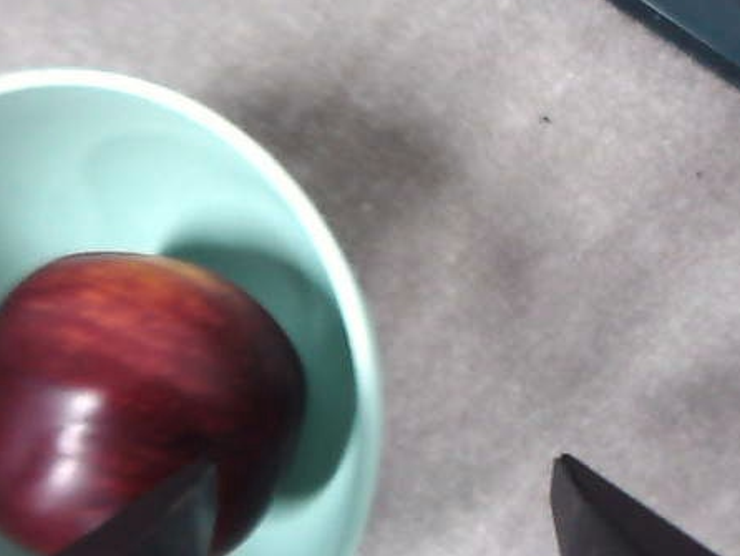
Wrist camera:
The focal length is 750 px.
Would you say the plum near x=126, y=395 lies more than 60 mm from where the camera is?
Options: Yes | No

Yes

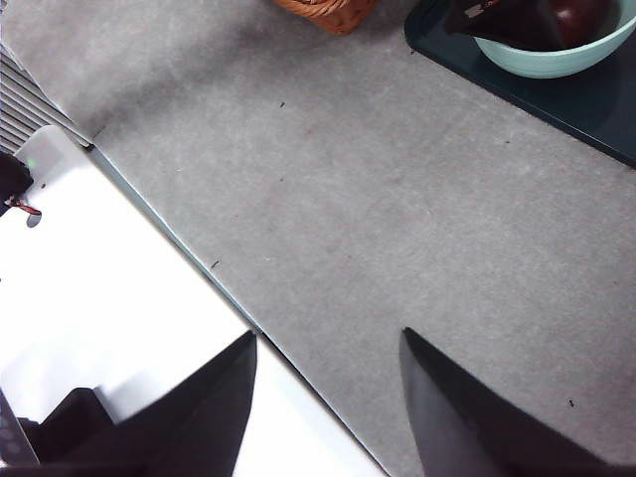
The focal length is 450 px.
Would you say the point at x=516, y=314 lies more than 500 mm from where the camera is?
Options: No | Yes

No

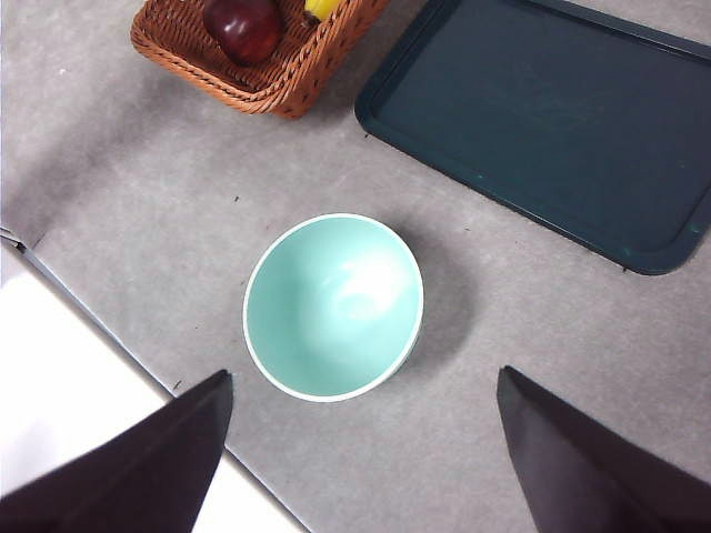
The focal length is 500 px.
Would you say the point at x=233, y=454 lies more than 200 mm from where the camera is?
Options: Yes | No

Yes

